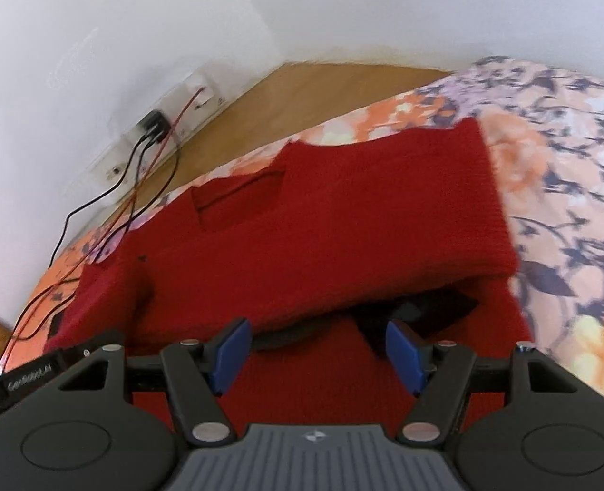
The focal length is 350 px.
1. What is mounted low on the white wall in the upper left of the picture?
It is a white power outlet strip with cables plugged into it.
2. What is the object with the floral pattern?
It is a piece of fabric, like a sheet or bed cover, printed with flowers and leaves.
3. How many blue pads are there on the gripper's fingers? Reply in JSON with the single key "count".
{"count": 2}
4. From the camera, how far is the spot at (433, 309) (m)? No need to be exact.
0.19 m
